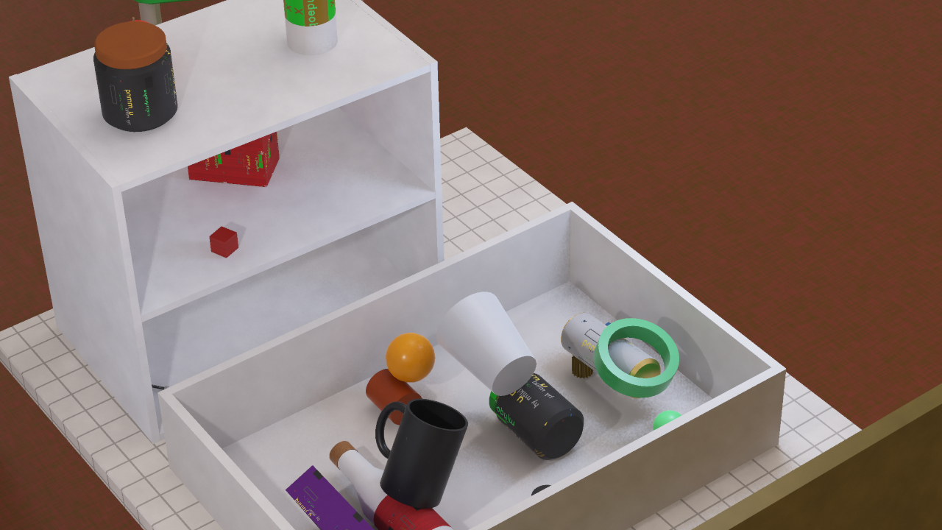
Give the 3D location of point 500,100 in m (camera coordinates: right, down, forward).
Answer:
(0.060, -0.337, 4.202)

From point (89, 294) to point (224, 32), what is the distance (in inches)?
13.89

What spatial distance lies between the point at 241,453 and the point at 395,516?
25.3 cm

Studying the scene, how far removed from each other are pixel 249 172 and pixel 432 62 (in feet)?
0.931

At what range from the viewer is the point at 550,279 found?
2644mm

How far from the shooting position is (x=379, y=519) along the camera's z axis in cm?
228.6

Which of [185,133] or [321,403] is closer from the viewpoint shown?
[185,133]

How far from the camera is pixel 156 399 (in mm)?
2496

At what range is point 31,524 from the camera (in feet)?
10.785

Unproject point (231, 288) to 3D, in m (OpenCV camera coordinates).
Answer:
(-0.311, 0.031, 2.659)

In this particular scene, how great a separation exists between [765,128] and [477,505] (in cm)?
192.6

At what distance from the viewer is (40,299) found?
3.729m

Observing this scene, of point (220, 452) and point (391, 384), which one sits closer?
point (220, 452)

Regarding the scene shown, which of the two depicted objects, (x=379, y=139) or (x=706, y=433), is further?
(x=379, y=139)

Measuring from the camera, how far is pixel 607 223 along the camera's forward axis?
3874 millimetres

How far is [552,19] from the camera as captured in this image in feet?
14.568

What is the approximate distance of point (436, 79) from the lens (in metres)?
2.406
